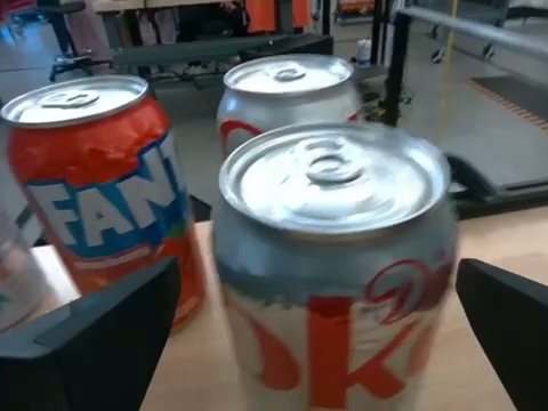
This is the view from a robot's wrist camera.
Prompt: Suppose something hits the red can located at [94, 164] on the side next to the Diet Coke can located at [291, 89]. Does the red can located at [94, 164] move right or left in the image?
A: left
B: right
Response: A: left

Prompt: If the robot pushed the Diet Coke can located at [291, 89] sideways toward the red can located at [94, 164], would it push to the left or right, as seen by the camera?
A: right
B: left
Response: B: left

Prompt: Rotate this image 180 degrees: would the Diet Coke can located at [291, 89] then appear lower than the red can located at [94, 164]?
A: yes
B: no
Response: A: yes

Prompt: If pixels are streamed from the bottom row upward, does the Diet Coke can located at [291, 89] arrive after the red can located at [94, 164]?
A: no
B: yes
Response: B: yes

